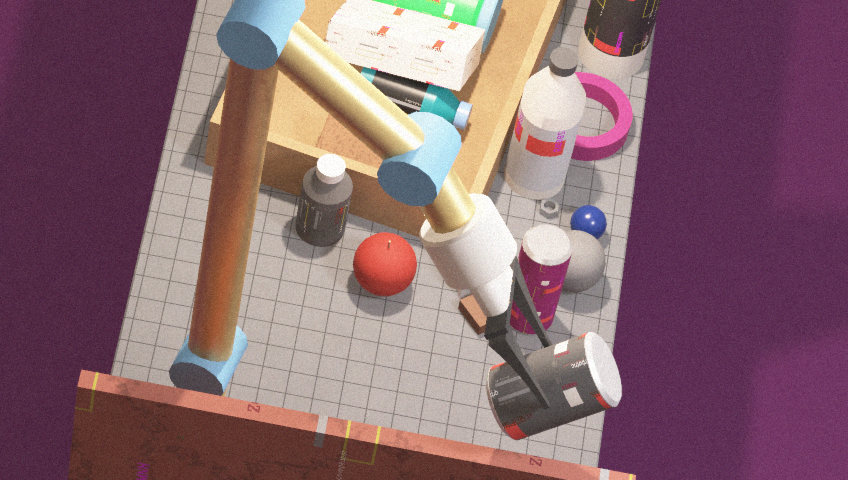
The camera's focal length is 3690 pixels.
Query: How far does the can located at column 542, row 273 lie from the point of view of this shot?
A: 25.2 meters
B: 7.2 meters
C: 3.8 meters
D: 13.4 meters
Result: C: 3.8 meters
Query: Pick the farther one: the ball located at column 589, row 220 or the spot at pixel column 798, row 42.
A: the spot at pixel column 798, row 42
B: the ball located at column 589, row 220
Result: A: the spot at pixel column 798, row 42
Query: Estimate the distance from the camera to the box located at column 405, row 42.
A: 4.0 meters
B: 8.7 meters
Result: A: 4.0 meters
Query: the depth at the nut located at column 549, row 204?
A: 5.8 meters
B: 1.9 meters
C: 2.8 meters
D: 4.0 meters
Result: D: 4.0 meters
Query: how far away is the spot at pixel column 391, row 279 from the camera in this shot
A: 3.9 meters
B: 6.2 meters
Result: A: 3.9 meters
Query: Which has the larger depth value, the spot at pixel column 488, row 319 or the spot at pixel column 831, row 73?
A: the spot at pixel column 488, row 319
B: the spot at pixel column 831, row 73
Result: B: the spot at pixel column 831, row 73
